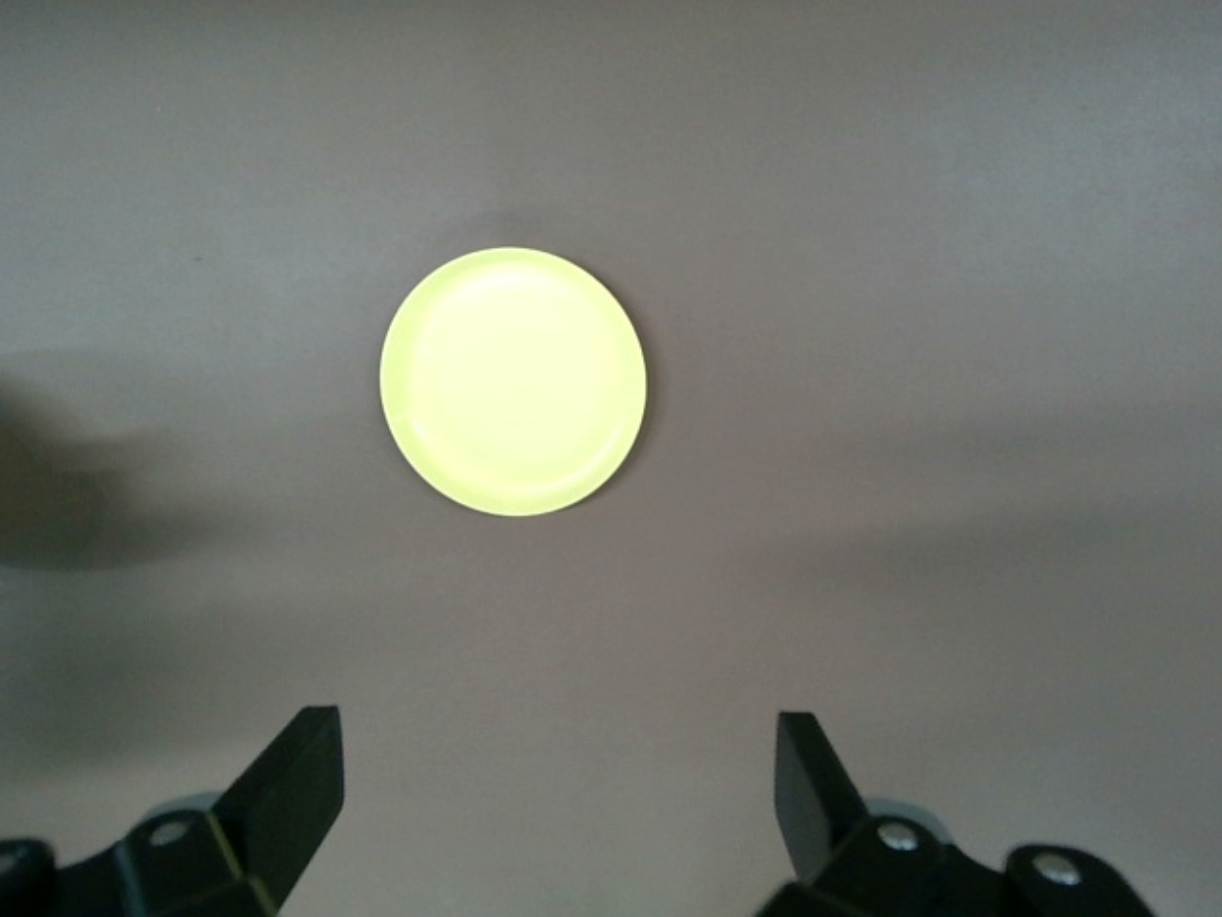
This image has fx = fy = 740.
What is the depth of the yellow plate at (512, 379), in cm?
52.1
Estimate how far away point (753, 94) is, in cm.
48.5
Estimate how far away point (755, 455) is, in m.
0.53
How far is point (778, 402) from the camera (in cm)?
52.3
